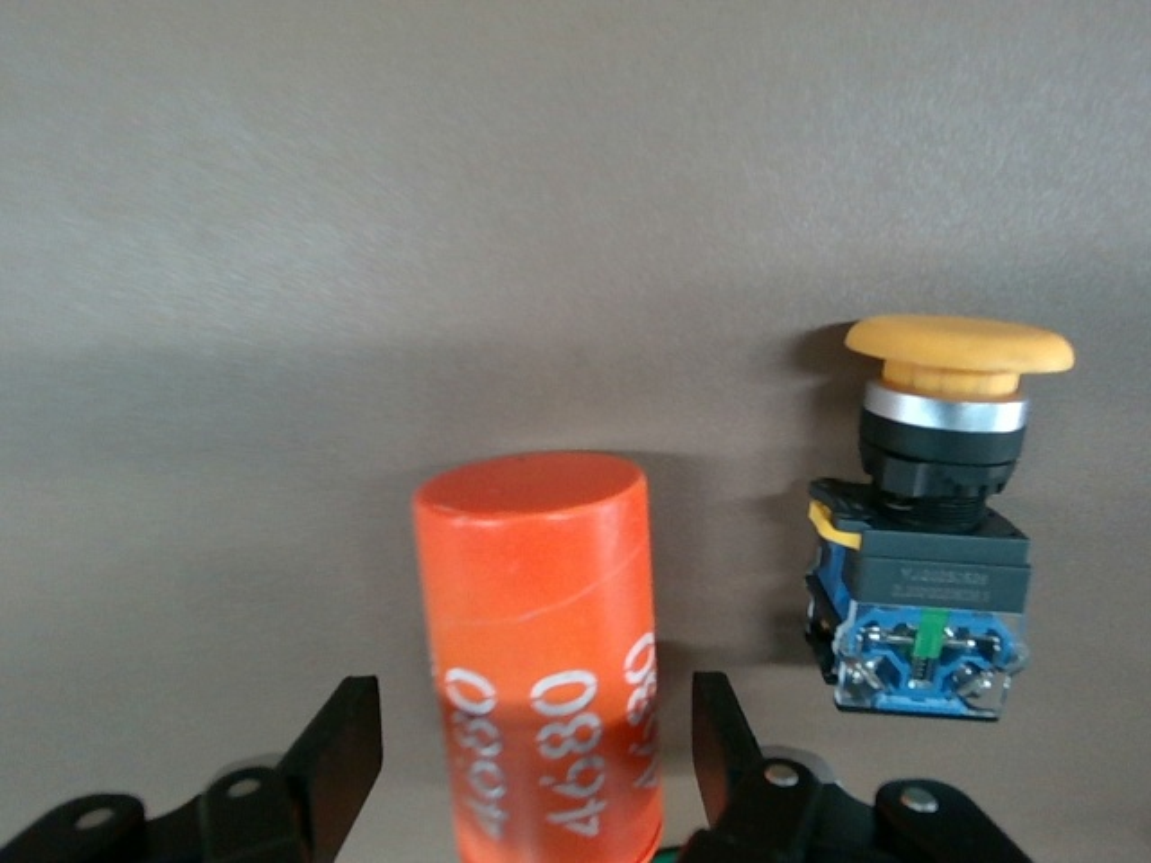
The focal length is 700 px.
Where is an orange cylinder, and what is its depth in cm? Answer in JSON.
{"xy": [533, 543], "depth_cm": 12.0}
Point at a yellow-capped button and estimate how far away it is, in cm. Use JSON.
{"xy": [937, 355], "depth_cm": 12.5}
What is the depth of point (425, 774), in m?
0.175
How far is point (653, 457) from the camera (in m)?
0.155
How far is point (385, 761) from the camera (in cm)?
17.4
